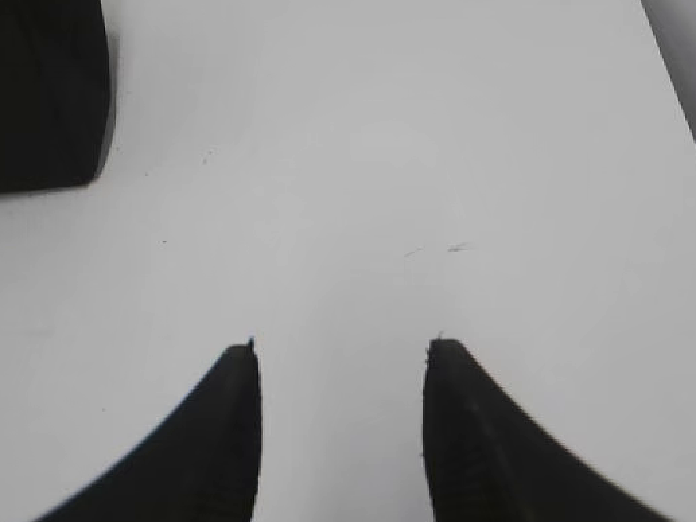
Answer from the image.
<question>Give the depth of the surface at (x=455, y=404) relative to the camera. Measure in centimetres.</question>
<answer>9.7</answer>
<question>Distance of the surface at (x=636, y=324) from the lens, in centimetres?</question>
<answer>36.0</answer>
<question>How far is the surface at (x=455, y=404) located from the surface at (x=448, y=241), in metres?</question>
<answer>0.293</answer>
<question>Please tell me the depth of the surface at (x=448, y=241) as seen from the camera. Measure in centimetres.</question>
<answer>38.6</answer>
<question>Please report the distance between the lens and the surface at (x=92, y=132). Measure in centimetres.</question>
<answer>39.8</answer>
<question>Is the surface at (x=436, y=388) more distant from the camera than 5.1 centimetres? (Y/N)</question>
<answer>Y</answer>
